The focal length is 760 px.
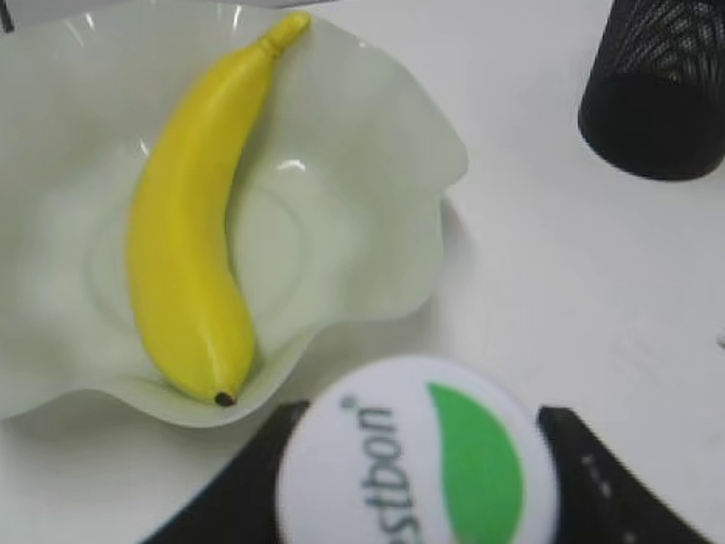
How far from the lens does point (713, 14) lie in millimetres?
304

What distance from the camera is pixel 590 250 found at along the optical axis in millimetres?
337

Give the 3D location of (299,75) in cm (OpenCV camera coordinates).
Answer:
(-2.8, -8.9, 34.4)

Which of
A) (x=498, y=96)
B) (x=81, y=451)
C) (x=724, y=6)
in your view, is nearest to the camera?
(x=81, y=451)

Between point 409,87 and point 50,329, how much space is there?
171mm

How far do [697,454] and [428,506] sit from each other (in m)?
0.229

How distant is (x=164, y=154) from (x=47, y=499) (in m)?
0.134

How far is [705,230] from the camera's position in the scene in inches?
13.64

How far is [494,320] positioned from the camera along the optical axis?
31.1 centimetres

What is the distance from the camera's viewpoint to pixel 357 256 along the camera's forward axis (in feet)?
1.047

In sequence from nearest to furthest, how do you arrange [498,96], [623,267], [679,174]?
[623,267], [679,174], [498,96]

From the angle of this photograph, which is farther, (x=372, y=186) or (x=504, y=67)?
(x=504, y=67)

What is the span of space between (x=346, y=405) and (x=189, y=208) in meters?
0.211

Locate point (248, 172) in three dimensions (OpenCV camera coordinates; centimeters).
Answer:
(-5.2, -4.5, 34.9)

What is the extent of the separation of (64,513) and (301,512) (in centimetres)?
20.0

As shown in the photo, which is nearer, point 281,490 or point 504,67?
point 281,490

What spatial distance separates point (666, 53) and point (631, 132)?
4.4 centimetres

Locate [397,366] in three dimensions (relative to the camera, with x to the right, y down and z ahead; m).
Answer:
(0.004, 0.012, 0.095)

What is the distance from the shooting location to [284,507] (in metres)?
0.085

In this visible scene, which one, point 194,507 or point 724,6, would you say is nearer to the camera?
point 194,507

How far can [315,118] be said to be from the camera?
34.9 centimetres

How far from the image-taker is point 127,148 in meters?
0.354

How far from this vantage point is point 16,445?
0.270m
